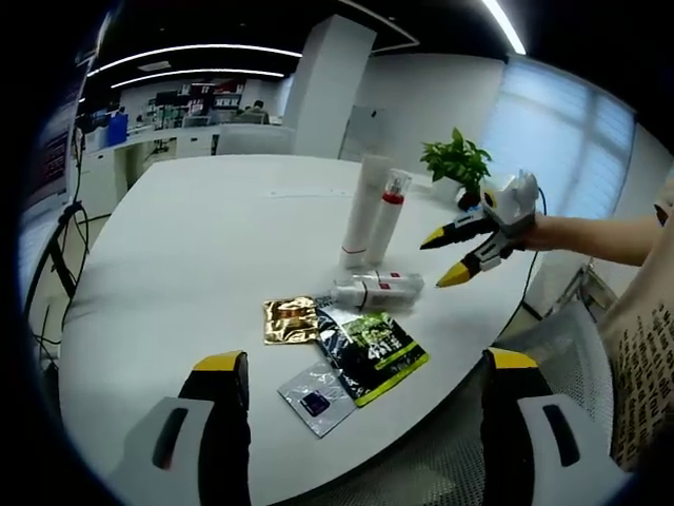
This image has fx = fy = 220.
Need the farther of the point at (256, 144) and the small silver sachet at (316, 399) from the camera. the point at (256, 144)
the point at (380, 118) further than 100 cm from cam yep
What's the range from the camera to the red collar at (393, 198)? 34.4 cm
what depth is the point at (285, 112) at 246.7 cm
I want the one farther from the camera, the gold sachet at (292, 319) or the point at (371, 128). the point at (371, 128)
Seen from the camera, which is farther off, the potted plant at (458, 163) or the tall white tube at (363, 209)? the potted plant
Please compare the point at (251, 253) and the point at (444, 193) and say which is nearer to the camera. the point at (251, 253)
